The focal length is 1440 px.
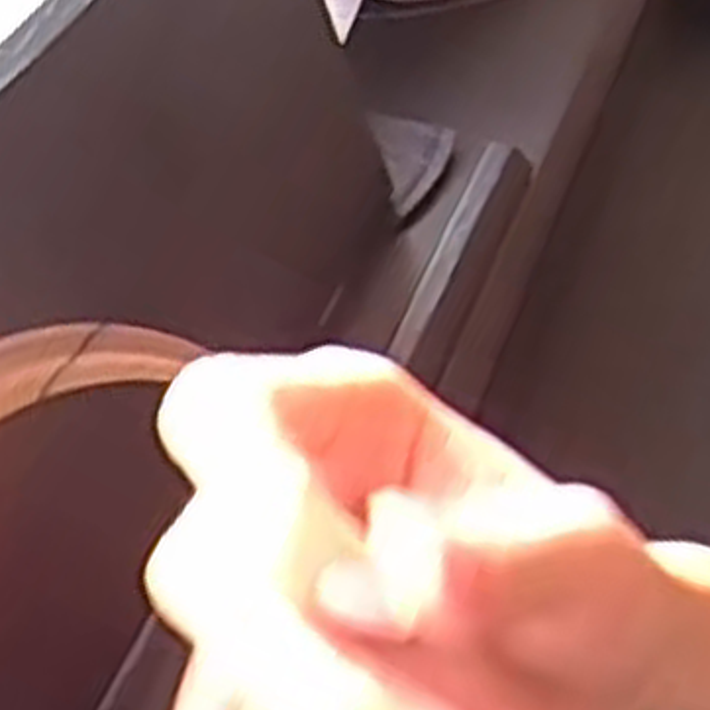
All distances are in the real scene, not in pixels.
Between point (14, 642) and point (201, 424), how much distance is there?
0.082 metres

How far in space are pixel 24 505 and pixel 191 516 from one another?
2.49 inches

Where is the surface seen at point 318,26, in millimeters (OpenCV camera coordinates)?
(-10, -92, 398)

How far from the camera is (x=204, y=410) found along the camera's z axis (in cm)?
23.2

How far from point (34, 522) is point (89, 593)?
18 mm

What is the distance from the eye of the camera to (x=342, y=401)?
0.843ft

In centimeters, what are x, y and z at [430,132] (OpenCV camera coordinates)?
(2.4, -7.1, 45.6)

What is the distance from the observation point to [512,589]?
21.8 cm

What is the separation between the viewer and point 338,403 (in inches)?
10.10

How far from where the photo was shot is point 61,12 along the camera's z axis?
0.307m

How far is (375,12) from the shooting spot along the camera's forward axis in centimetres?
50.6

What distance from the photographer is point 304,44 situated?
1.306 ft

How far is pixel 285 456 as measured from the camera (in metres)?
0.228

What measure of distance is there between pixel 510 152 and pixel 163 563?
0.776ft

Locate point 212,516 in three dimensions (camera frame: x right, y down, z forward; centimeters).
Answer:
(-2.2, 2.5, 23.1)

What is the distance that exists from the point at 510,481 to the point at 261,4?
175mm

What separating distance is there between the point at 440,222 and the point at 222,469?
211 mm

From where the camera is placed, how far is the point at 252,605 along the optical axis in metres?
0.227
